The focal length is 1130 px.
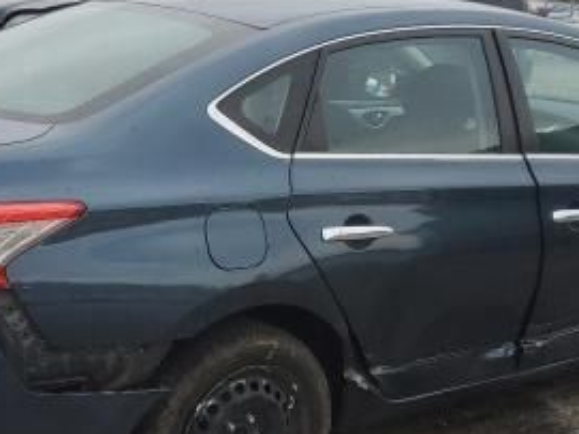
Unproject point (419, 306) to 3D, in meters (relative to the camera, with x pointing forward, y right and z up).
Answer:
(3.66, 0.42, -0.29)

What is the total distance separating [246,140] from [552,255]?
52.4 inches

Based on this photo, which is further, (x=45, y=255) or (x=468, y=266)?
(x=468, y=266)

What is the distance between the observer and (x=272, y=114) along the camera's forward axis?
3383 mm

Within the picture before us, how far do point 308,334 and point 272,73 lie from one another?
2.65 feet

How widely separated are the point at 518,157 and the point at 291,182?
3.39 ft

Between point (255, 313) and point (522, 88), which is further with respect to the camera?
point (522, 88)

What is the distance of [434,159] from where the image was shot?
3.72 m

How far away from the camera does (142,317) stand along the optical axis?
2.97 m

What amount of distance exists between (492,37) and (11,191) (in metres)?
1.93

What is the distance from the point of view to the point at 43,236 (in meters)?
2.84

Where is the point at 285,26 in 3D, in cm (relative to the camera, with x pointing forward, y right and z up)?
(358, -1, 60)

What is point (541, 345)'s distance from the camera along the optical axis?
13.6 ft

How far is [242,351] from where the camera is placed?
10.6 feet

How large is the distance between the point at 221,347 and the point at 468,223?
101 cm

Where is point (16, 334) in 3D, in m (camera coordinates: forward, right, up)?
(2.81, -0.68, -0.29)

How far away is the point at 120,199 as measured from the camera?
2966mm

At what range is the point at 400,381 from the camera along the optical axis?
3726 mm

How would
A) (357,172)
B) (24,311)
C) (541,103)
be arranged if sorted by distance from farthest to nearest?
(541,103) > (357,172) > (24,311)

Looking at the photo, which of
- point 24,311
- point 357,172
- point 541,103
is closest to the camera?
point 24,311

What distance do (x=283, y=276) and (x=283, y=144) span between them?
0.41 meters

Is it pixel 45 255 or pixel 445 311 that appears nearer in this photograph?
pixel 45 255

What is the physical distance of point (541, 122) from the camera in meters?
4.09
